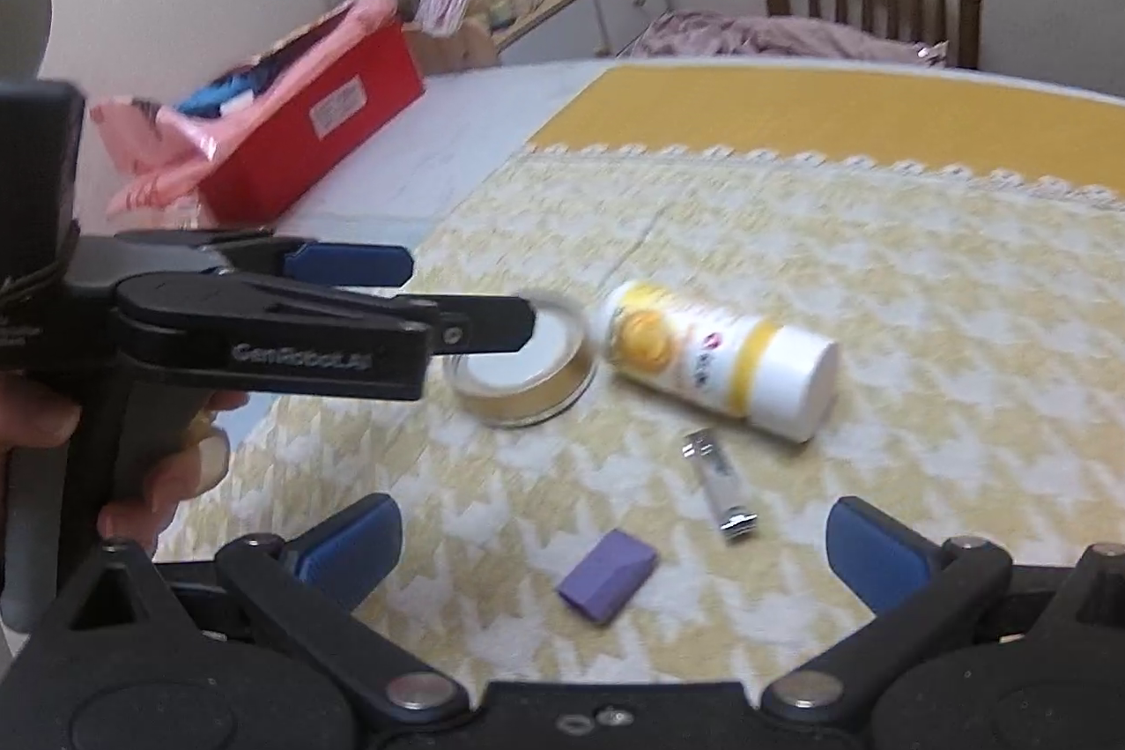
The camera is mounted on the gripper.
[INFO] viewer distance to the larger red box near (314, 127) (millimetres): 619
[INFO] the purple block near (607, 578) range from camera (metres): 0.235
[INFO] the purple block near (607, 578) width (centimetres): 2.3
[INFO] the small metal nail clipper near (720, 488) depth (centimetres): 26.4
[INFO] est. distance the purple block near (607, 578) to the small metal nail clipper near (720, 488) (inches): 2.4
